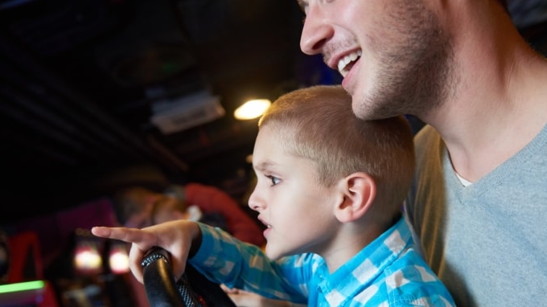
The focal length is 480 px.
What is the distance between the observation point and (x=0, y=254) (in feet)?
13.2

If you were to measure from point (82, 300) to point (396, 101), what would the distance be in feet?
14.9

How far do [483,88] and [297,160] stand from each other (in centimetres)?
41

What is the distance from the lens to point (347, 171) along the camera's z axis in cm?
103

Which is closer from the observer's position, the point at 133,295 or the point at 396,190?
the point at 396,190

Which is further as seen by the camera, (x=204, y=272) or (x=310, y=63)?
(x=310, y=63)

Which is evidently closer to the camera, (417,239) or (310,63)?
(417,239)

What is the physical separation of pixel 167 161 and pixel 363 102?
19.5ft

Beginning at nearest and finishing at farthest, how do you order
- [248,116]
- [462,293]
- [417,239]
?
[462,293] → [417,239] → [248,116]

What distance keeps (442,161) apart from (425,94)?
21cm

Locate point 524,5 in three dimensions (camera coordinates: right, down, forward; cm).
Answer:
(174, -103, 325)

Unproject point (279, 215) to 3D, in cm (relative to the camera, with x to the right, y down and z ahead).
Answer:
(1, 14, 105)

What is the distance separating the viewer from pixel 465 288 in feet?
3.16

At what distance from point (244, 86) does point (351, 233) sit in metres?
4.19

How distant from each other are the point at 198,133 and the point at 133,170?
1039 millimetres

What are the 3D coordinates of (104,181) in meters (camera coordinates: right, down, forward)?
(-1.97, 0.33, 5.78)

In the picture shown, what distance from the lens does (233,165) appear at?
316 inches

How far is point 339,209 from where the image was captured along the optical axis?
3.38 ft

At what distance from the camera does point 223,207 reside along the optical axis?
374 cm

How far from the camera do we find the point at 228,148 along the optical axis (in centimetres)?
744

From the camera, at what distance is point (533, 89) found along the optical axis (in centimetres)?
88

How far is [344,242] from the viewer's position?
1.08 metres

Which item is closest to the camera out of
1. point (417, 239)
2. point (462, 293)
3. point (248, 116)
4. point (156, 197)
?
point (462, 293)
